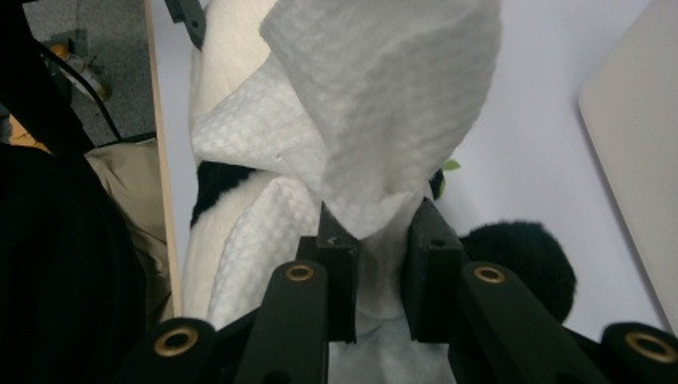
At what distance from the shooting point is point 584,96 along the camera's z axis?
0.282 metres

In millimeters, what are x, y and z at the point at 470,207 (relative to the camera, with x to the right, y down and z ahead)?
(99, 11, 259)

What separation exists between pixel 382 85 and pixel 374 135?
0.034 ft

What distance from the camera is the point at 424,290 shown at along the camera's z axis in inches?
2.97

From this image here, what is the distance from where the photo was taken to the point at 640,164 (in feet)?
0.759

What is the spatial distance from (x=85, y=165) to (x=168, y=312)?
0.618 ft

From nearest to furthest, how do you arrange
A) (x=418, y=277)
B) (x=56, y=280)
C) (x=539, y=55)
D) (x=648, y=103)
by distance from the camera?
1. (x=418, y=277)
2. (x=648, y=103)
3. (x=56, y=280)
4. (x=539, y=55)

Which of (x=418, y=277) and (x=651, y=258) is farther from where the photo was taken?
(x=651, y=258)

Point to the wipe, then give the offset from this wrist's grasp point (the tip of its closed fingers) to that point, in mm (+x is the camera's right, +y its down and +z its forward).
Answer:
(384, 96), offset (0, -26, -43)

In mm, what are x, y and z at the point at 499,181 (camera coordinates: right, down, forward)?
(124, -8, 268)

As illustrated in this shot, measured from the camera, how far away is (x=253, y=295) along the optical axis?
91 mm

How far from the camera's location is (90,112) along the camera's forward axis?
1106 millimetres

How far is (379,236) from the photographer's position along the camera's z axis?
8.3 cm

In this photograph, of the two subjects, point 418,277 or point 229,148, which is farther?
point 229,148

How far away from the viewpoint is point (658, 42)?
0.216m

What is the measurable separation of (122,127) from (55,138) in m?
0.638

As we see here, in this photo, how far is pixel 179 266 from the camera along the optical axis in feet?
0.800

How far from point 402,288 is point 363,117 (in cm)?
4.5

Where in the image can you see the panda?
(518, 261)
